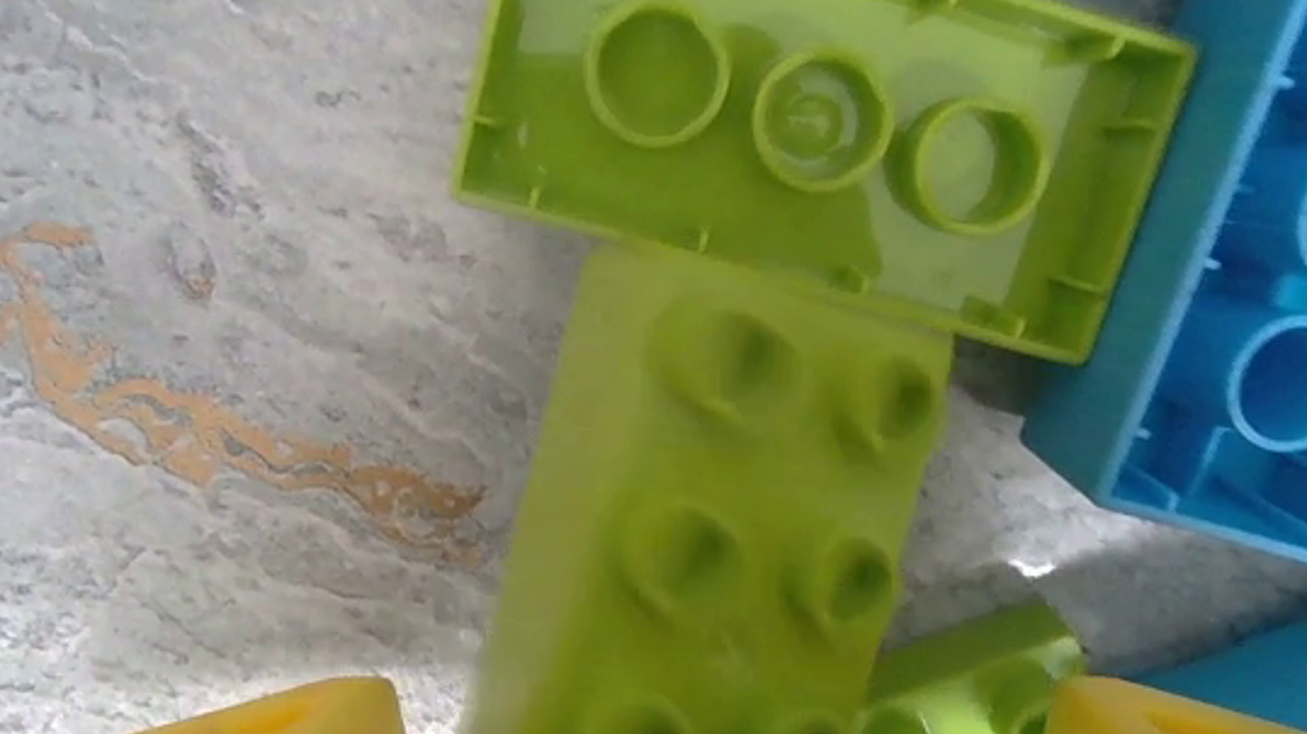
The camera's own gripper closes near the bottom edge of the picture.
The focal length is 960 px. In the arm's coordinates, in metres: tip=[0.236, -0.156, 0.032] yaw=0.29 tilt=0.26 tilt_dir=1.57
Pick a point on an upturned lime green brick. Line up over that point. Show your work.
Upturned lime green brick: pixel (819, 130)
Spot straight below the gripper: (722, 732)
Error right in the image ≈ 0.010 m
Error up in the image ≈ 0.058 m
Image right, in the arm's axes = (cos(yaw), sin(yaw)) = (cos(0.29), sin(0.29)) = (0.958, 0.286)
Image up, in the arm's axes = (-sin(yaw), cos(yaw)) = (-0.286, 0.958)
Move = error right × image right + error up × image up = 0.010 × (0.958, 0.286) + 0.058 × (-0.286, 0.958) = (-0.007, 0.058) m
Goal = tip + move = (0.236, -0.156) + (-0.007, 0.058) = (0.229, -0.098) m
Length of the move = √((-0.007)² + 0.058²) = 0.058 m
Lined up before the move (within 0.02 m)? 0.058 ≥ 0.02, so no
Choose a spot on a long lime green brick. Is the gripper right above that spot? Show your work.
Long lime green brick: pixel (720, 591)
Spot straight below the gripper: (722, 732)
Error right in the image ≈ -0.001 m
Error up in the image ≈ 0.020 m
Image right, in the arm's axes = (cos(yaw), sin(yaw)) = (cos(0.29), sin(0.29)) = (0.958, 0.286)
Image up, in the arm's axes = (-sin(yaw), cos(yaw)) = (-0.286, 0.958)
Move = error right × image right + error up × image up = -0.001 × (0.958, 0.286) + 0.020 × (-0.286, 0.958) = (-0.007, 0.019) m
Goal = tip + move = (0.236, -0.156) + (-0.007, 0.019) = (0.229, -0.137) m
Length of the move = √((-0.007)² + 0.019²) = 0.02025 m
Lined up (within 0.02 m)? 0.02025 ≥ 0.02, so no
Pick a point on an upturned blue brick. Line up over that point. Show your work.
Upturned blue brick: pixel (1305, 251)
Spot straight below the gripper: (722, 732)
Error right in the image ≈ 0.051 m
Error up in the image ≈ 0.046 m
Image right, in the arm's axes = (cos(yaw), sin(yaw)) = (cos(0.29), sin(0.29)) = (0.958, 0.286)
Image up, in the arm's axes = (-sin(yaw), cos(yaw)) = (-0.286, 0.958)
Move = error right × image right + error up × image up = 0.051 × (0.958, 0.286) + 0.046 × (-0.286, 0.958) = (0.036, 0.059) m
Goal = tip + move = (0.236, -0.156) + (0.036, 0.059) = (0.272, -0.097) m
Length of the move = √(0.036² + 0.059²) = 0.069 m
Lined up before the move (within 0.02 m)? 0.069 ≥ 0.02, so no
